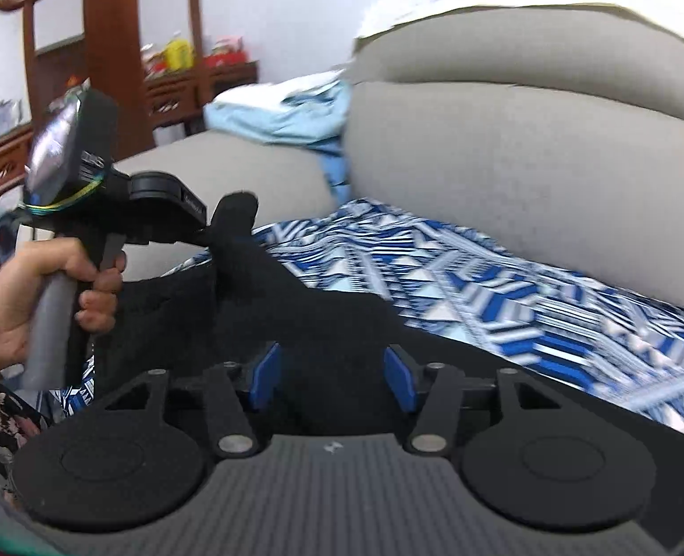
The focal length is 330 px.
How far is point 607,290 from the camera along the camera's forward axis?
1.002ft

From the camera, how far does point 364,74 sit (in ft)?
1.83

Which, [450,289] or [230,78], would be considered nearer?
[450,289]

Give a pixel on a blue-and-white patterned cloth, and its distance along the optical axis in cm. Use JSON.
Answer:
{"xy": [493, 292], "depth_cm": 30.9}

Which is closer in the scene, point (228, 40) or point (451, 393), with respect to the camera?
point (451, 393)

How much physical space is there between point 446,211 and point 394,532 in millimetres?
474

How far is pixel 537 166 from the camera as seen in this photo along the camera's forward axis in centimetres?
35.3

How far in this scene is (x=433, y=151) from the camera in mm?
460

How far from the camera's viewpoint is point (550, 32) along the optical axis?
0.29 metres

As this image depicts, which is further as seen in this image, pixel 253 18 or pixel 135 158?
pixel 253 18

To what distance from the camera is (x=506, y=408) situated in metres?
0.07

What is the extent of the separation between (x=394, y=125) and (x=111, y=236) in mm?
462

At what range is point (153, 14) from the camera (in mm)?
1006

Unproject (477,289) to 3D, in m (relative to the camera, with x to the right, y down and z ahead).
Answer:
(0.138, 0.012, 0.318)

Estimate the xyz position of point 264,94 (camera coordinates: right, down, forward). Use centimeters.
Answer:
(-17.2, -41.0, 64.9)

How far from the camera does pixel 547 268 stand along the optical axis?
0.36 m

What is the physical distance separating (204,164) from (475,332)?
47.4 cm

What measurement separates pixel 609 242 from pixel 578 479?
0.40 meters
